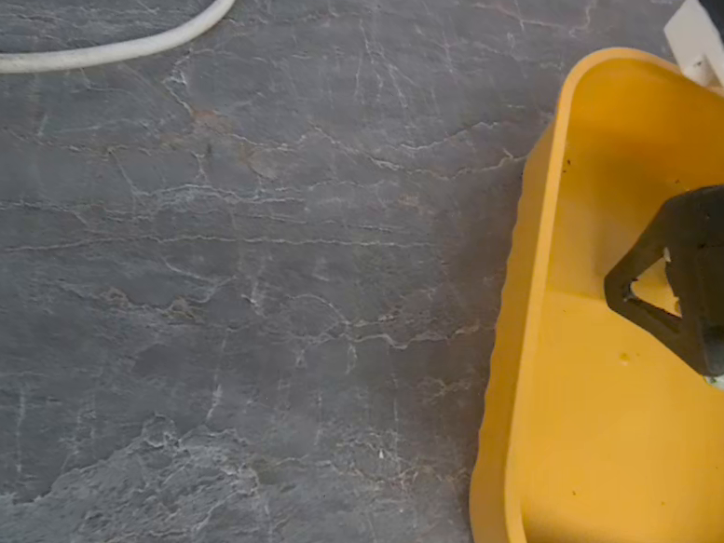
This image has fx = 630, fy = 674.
The picture puts point <479, 378> at a depth of 284 mm.
Checking point <409, 213> against point <205, 421>, the farther from the camera turns out to be point <409, 213>.
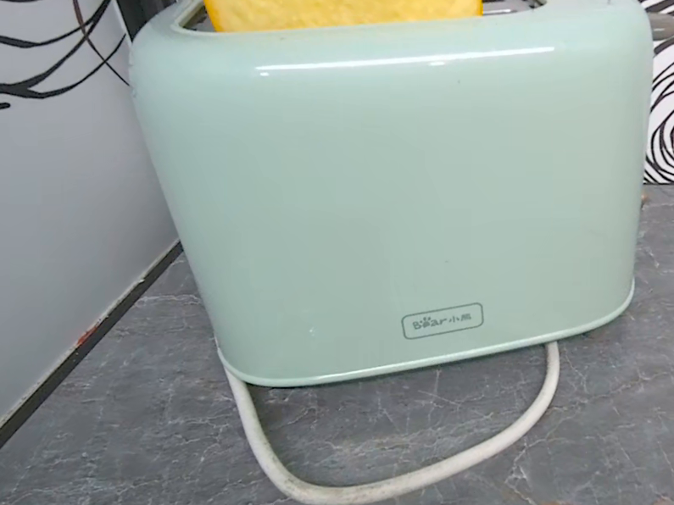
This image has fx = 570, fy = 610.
The picture puts point <660, 10> at a depth of 402 mm.
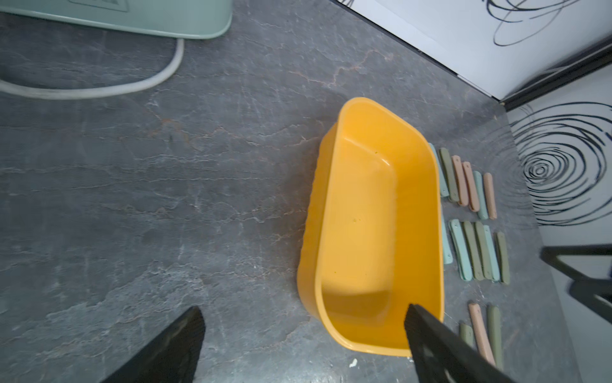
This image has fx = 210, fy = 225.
The picture puts point <98, 62> at a depth of 196 mm.
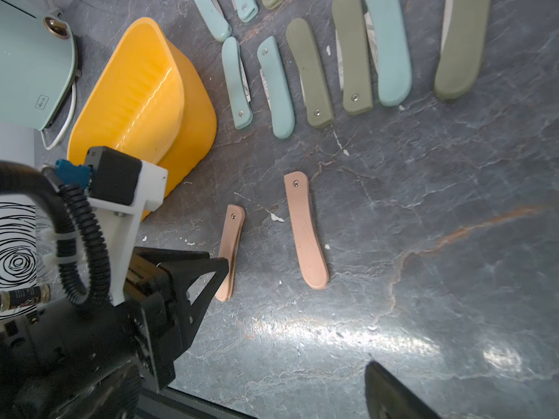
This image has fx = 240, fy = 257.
The picture puts point <242, 270> at a depth of 265 mm.
